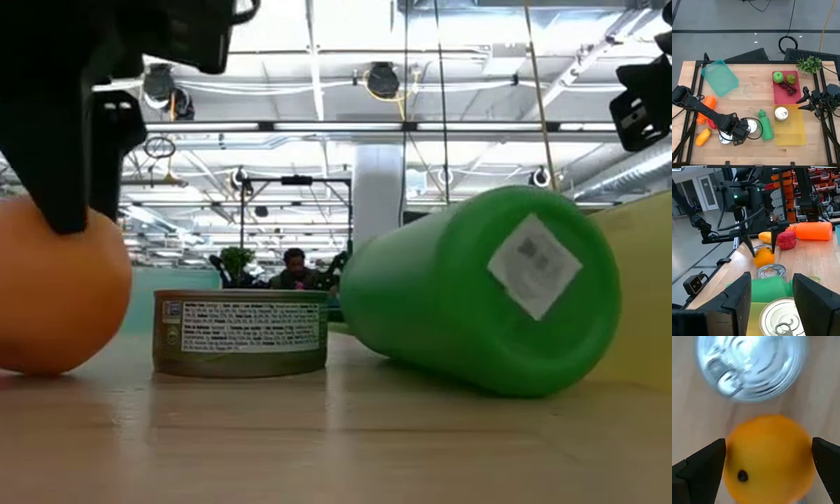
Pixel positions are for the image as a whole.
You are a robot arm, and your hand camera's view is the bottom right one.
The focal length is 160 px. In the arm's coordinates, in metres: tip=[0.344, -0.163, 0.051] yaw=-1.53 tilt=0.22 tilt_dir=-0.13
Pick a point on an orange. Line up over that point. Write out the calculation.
Orange: at (766, 458)
Spot straight below the gripper: (768, 443)
Error right in the image ≈ -0.001 m
Error up in the image ≈ -0.008 m
Image right, in the arm's axes = (cos(yaw), sin(yaw)) = (cos(-1.53), sin(-1.53)) = (0.041, -0.999)
Image up, in the arm's axes = (-sin(yaw), cos(yaw)) = (0.999, 0.041)
Move = error right * image right + error up * image up = -0.001 * (0.041, -0.999) + (-0.008) * (0.999, 0.041) = (-0.008, 0.001) m
Target = tip + move = (0.344, -0.163) + (-0.008, 0.001) = (0.336, -0.162) m
Length of the move = sqrt((-0.008)^2 + 0.001^2) = 0.008 m
Lined up before the move (within 0.02 m)? 0.008 < 0.02, so yes
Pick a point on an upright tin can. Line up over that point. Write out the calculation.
Upright tin can: at (749, 357)
Spot straight below the gripper: (768, 443)
Error right in the image ≈ -0.012 m
Error up in the image ≈ 0.061 m
Image right, in the arm's axes = (cos(yaw), sin(yaw)) = (cos(-1.53), sin(-1.53)) = (0.041, -0.999)
Image up, in the arm's axes = (-sin(yaw), cos(yaw)) = (0.999, 0.041)
Move = error right * image right + error up * image up = -0.012 * (0.041, -0.999) + 0.061 * (0.999, 0.041) = (0.060, 0.014) m
Target = tip + move = (0.344, -0.163) + (0.060, 0.014) = (0.404, -0.149) m
Length of the move = sqrt(0.060^2 + 0.014^2) = 0.062 m
Lined up before the move (within 0.02 m)? 0.062 >= 0.02, so no
